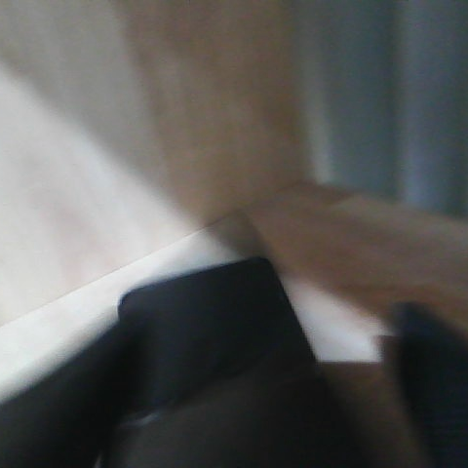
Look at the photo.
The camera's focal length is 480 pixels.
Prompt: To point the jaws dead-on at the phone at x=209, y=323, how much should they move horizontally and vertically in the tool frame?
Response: left: 2.6 centimeters / down: 5.0 centimeters

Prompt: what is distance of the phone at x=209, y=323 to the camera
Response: 21.6 centimeters

